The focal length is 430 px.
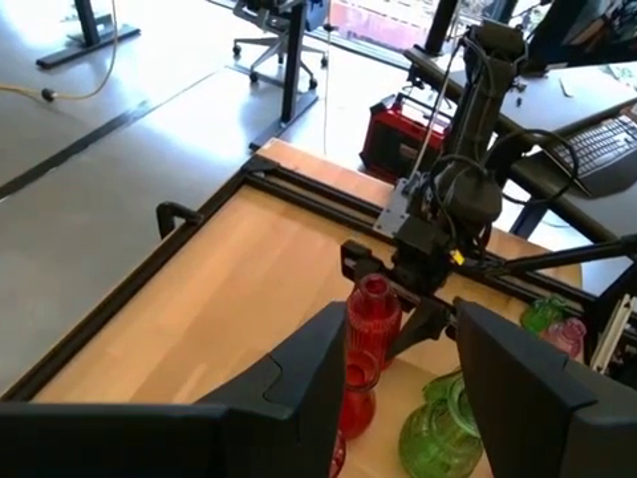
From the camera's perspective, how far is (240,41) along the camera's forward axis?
10.218ft

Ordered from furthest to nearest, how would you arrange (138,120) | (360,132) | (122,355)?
(360,132), (138,120), (122,355)

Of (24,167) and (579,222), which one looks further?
(24,167)

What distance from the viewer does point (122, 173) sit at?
2147mm

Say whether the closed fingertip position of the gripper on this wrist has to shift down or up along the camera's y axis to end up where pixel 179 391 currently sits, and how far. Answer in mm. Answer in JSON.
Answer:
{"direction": "down", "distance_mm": 183}

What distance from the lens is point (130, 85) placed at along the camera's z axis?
2.688 meters

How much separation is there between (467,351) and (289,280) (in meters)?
0.654

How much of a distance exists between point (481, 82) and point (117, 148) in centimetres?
214.7

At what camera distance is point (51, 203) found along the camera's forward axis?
6.412 feet

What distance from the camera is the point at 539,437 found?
2.50 inches

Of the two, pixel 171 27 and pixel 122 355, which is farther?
pixel 171 27

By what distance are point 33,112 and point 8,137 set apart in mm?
238

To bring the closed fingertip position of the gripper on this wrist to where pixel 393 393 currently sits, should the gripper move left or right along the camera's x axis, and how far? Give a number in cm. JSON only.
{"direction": "right", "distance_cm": 6.2}

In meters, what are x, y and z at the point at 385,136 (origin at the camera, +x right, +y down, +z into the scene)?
(0.348, -0.529, 2.194)

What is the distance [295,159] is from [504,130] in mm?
484

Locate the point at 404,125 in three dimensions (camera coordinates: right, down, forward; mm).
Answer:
(424, -559, 2093)

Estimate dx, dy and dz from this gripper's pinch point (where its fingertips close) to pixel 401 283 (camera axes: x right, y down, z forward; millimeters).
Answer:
(73, 30, 368)

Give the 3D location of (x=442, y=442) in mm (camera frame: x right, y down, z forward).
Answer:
(103, 170, 346)

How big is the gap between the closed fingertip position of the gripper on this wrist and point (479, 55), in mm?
528

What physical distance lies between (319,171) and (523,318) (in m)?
0.511

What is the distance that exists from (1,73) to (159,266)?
2.559 m

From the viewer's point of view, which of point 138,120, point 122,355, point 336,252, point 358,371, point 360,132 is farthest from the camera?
point 360,132

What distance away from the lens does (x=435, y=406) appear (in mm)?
363

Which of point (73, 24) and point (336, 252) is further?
point (73, 24)

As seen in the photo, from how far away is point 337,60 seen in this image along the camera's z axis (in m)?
3.406

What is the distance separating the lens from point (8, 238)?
71.03 inches

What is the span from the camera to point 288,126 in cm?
263.4
